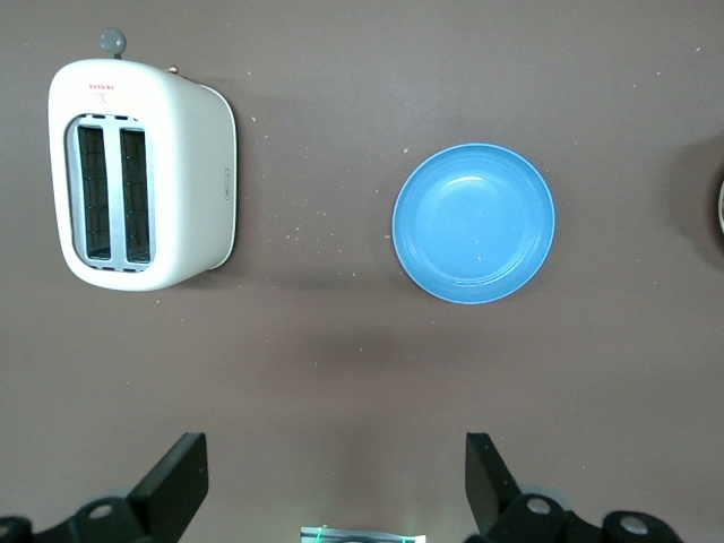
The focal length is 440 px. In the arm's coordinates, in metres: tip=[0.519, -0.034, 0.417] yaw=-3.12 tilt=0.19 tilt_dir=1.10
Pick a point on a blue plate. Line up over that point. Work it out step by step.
Blue plate: pixel (473, 220)
Spot straight below the gripper: (386, 242)
Gap right in the picture ≈ 0.110 m
Gap up in the picture ≈ 0.029 m
Picture right, in the arm's axes = (cos(yaw), sin(yaw)) = (cos(-3.12), sin(-3.12)) = (-1.000, -0.022)
Picture up, in the arm's axes = (-sin(yaw), cos(yaw)) = (0.022, -1.000)
Move = gap right × picture right + gap up × picture up = 0.110 × (-1.000, -0.022) + 0.029 × (0.022, -1.000) = (-0.109, -0.031) m
New position = tip + move = (0.519, -0.034) + (-0.109, -0.031) = (0.410, -0.065) m
Distance to move = √((-0.109)² + (-0.031)²) = 0.113 m
Lined up before moving (within 0.02 m)? 0.113 ≥ 0.02, so no
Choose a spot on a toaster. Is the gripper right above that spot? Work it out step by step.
Toaster: pixel (144, 136)
Spot straight below the gripper: (386, 242)
Gap right in the picture ≈ -0.239 m
Gap up in the picture ≈ 0.131 m
Picture right, in the arm's axes = (cos(yaw), sin(yaw)) = (cos(-3.12), sin(-3.12)) = (-1.000, -0.022)
Picture up, in the arm's axes = (-sin(yaw), cos(yaw)) = (0.022, -1.000)
Move = gap right × picture right + gap up × picture up = -0.239 × (-1.000, -0.022) + 0.131 × (0.022, -1.000) = (0.242, -0.126) m
New position = tip + move = (0.519, -0.034) + (0.242, -0.126) = (0.761, -0.160) m
Distance to move = √(0.242² + (-0.126)²) = 0.273 m
Lined up (within 0.02 m)? 0.273 ≥ 0.02, so no
